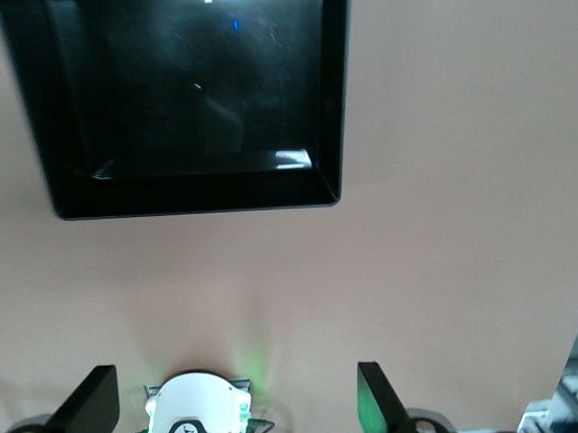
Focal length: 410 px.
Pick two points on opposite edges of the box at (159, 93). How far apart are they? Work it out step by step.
True size ≈ 32.6 cm
Opposite edges: (22, 96), (344, 90)
Size in the image = √((344 - 22)² + (96 - 90)²) = 322 px
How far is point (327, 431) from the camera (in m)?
0.797
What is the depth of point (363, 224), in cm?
58.1
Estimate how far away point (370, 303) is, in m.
0.648
